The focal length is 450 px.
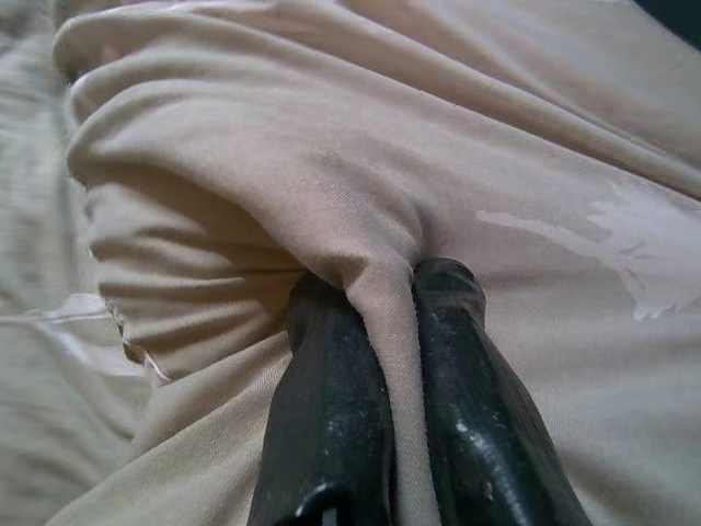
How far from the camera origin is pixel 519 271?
11.9 cm

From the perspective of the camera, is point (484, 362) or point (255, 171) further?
point (255, 171)

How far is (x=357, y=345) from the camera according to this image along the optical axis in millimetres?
63

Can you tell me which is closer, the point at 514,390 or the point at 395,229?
the point at 514,390

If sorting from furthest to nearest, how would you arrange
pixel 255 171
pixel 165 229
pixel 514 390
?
pixel 165 229
pixel 255 171
pixel 514 390

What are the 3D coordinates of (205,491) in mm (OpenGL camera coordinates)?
(-30, -45, -88)

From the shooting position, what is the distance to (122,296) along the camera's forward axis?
12.8 cm

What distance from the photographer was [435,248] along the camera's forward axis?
0.347 ft

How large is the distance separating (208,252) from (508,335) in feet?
0.243

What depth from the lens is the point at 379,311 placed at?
0.064m

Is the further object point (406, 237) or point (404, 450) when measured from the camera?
point (406, 237)

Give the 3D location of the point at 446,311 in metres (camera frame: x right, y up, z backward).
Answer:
(0.014, -0.007, -0.067)

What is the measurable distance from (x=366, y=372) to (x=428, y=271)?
0.023 metres

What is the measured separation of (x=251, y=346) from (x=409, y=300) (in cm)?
5.5

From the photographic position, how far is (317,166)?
0.087 m

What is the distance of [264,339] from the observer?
0.354 ft

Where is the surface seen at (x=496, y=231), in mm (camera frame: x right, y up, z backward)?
(40, 9, -125)

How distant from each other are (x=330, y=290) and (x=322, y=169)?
0.029 m

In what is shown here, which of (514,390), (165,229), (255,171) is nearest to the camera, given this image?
(514,390)

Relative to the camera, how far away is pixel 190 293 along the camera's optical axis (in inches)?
4.67

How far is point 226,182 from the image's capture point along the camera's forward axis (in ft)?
0.278

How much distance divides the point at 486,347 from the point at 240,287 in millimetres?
66
